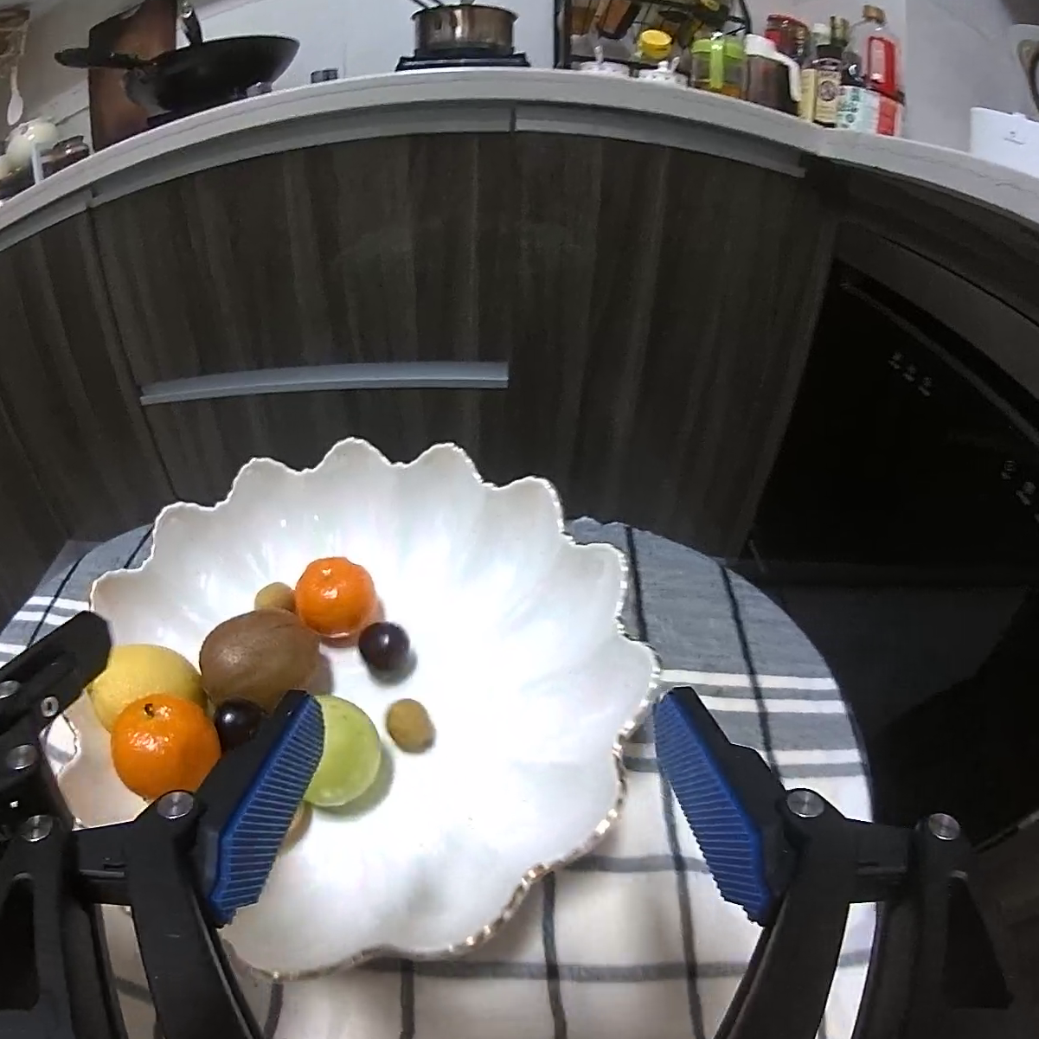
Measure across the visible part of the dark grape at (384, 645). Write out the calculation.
Real size ≈ 2.7 cm
Opposite edges: (372, 623), (397, 669)
Size in pixels = √((397 − 372)² + (669 − 623)²) = 52 px
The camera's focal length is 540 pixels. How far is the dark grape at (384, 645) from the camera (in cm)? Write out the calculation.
Depth = focal length × real size ÷ size in pixels = 540 × 2.7 ÷ 52 = 28.0 cm
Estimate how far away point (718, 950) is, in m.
0.172
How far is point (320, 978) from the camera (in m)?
0.167
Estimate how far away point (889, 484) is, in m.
0.443
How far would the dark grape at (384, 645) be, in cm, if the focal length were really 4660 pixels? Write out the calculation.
Depth = focal length × real size ÷ size in pixels = 4660 × 2.7 ÷ 52 = 242.0 cm
